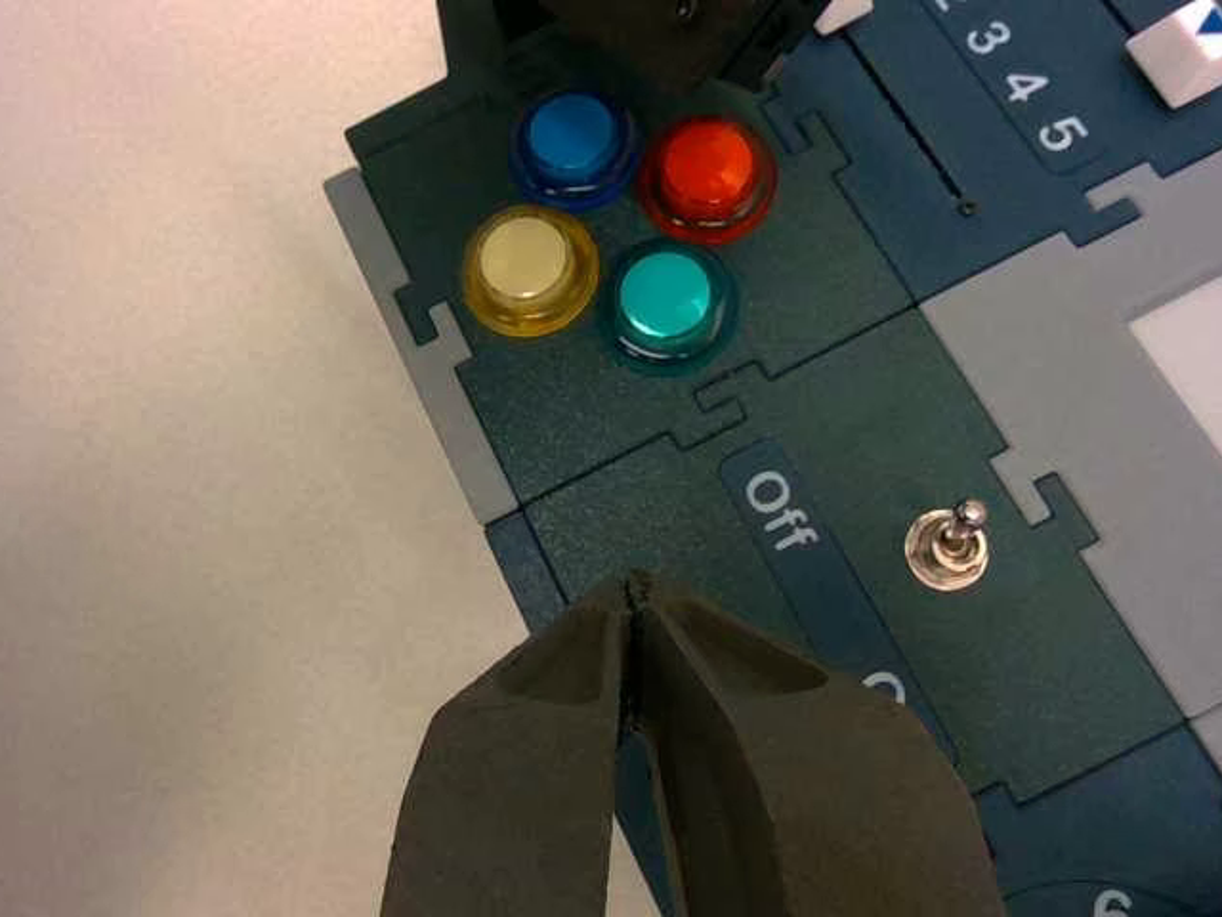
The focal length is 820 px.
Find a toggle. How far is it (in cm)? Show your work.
Position in the image: (948, 545)
Endpoints: (904, 551), (987, 543)
Apparent size = √((987 − 904)² + (551 − 543)²) = 83 px
Physical size ≈ 1.6 cm
Distance = focal length × physical size ÷ apparent size = 820 × 1.6 ÷ 83 = 15.8 cm
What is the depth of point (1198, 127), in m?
0.18
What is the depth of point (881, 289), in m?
0.18
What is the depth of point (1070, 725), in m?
0.16
